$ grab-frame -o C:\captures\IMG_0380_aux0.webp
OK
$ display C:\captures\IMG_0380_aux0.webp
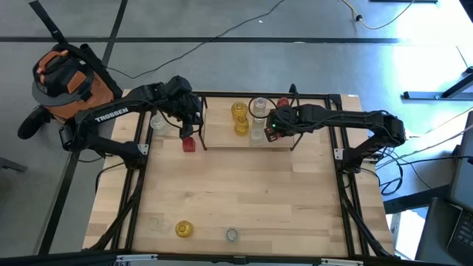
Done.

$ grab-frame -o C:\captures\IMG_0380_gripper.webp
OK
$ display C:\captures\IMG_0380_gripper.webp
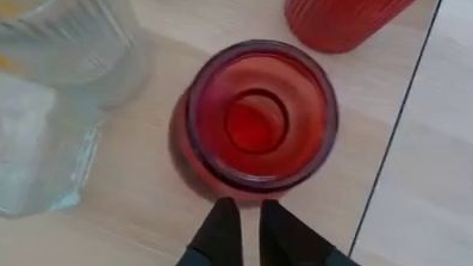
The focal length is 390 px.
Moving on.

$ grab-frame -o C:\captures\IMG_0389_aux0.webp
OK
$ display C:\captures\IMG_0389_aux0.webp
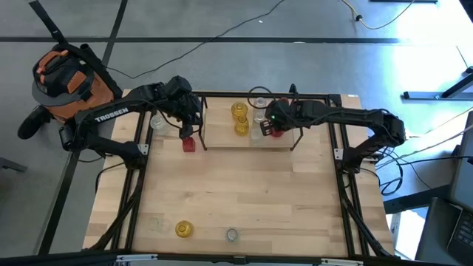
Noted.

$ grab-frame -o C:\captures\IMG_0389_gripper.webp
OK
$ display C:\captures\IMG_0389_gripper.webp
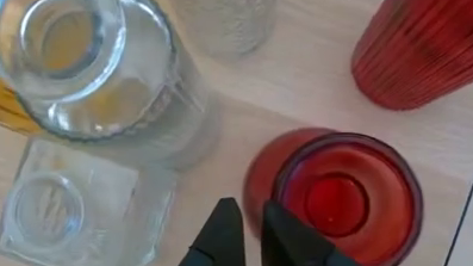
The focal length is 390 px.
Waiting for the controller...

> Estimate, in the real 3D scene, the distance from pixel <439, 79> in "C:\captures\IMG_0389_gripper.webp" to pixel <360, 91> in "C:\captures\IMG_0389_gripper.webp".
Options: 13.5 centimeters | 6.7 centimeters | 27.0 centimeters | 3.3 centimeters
6.7 centimeters
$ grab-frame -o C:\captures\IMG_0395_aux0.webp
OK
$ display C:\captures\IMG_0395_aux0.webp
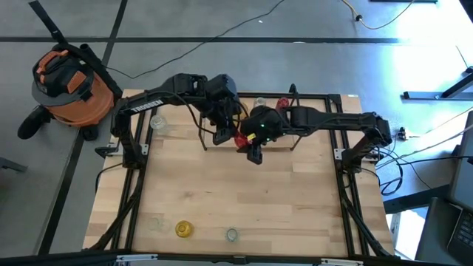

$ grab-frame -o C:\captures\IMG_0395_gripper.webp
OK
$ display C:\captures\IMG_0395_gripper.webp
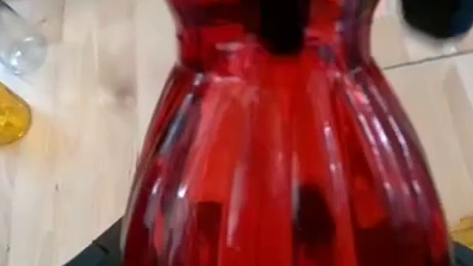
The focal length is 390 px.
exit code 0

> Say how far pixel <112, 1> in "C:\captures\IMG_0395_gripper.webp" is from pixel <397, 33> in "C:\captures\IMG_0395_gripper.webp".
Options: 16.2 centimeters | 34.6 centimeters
34.6 centimeters
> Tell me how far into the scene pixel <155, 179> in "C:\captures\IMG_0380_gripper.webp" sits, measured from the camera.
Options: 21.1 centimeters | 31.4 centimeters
21.1 centimeters
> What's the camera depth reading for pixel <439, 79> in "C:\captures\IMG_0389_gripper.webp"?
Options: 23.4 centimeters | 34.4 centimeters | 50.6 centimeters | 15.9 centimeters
15.9 centimeters
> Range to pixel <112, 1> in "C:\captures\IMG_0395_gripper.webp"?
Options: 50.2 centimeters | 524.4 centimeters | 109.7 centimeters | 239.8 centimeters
50.2 centimeters
